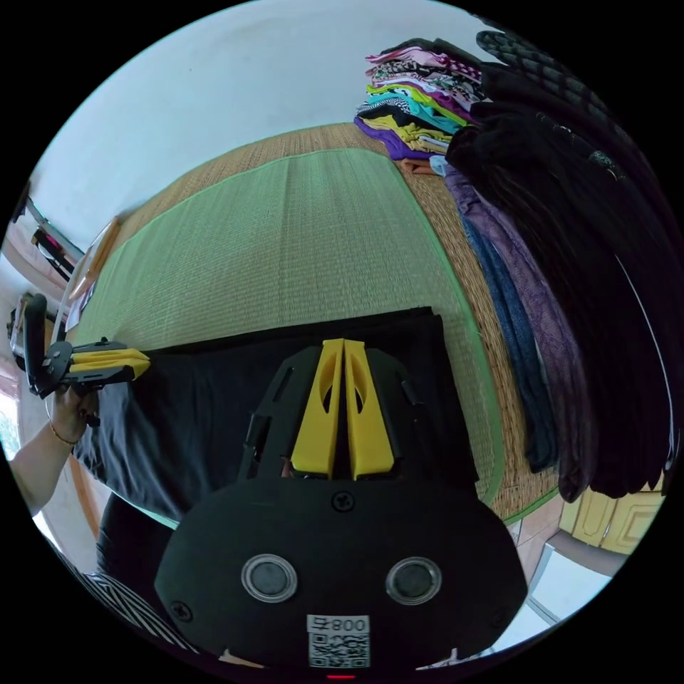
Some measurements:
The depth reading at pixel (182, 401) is 27.0 centimeters.
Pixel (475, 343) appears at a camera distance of 26.9 centimeters.
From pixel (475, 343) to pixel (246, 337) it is 35.8 centimeters.
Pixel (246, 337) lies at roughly 29.6 centimeters from the camera.
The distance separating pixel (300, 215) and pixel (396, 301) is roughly 28.4 centimeters.
